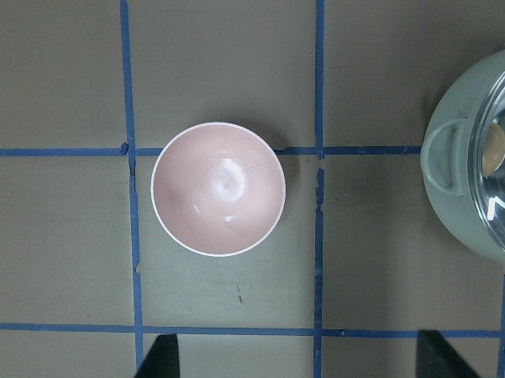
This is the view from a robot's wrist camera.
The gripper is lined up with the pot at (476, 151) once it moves 18.0 cm to the right and 8.3 cm up.
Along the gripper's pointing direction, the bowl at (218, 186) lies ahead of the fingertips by 33.4 cm.
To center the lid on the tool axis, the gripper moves 23.5 cm to the right and 9.4 cm up.
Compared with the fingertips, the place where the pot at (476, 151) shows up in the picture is higher.
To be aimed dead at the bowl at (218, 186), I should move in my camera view up.
